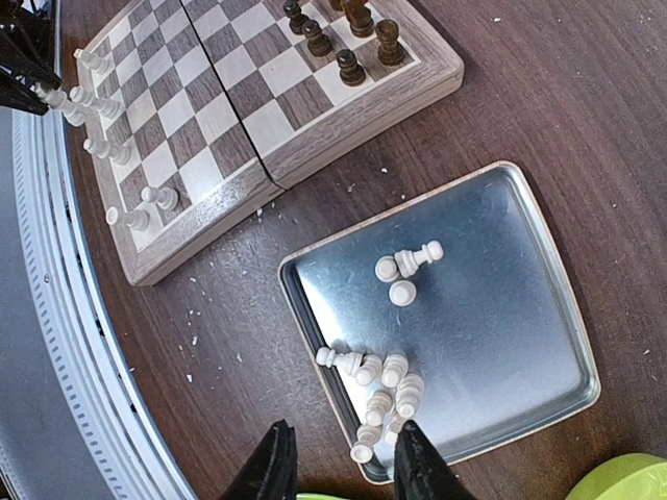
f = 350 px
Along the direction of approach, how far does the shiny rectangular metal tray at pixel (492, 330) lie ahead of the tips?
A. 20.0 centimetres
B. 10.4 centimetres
B
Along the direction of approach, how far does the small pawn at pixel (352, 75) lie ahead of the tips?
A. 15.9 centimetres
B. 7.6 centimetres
A
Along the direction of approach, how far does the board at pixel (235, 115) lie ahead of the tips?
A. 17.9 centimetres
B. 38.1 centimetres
A
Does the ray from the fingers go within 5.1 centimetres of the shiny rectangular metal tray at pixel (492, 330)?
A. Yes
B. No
B
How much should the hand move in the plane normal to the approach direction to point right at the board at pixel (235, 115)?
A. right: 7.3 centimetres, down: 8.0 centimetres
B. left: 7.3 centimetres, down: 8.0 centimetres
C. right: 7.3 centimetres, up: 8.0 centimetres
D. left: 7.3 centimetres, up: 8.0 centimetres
D
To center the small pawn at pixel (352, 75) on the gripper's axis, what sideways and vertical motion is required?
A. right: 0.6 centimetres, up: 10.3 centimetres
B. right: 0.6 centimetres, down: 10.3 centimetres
A
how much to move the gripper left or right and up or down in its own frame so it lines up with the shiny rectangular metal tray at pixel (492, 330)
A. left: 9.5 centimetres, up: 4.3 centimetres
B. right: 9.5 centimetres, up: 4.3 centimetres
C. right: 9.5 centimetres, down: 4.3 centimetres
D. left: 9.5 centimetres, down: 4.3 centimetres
C
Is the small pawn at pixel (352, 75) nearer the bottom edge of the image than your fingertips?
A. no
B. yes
A
